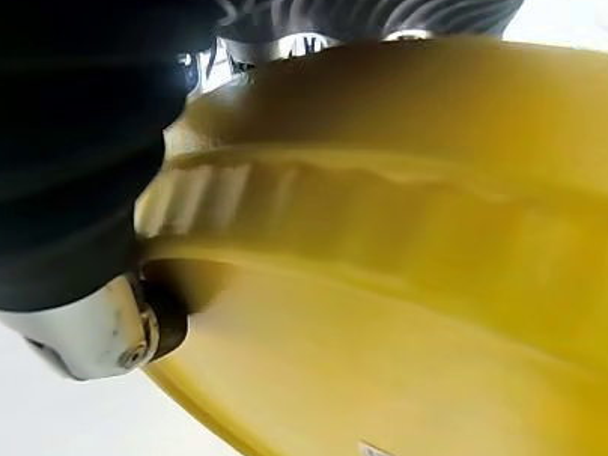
<question>How far away from the viewer does pixel <214, 348> sit?</question>
<answer>approx. 4.9 inches</answer>
<question>what is distance of pixel <426, 358> to the camera</question>
<answer>approx. 3.0 inches</answer>
<question>Determine the distance from pixel <413, 372> to pixel <426, 358>.</question>
<answer>approx. 0.3 inches</answer>
<question>What's the spatial distance between pixel <547, 355> and pixel <530, 443>?</question>
<answer>approx. 1.6 inches</answer>
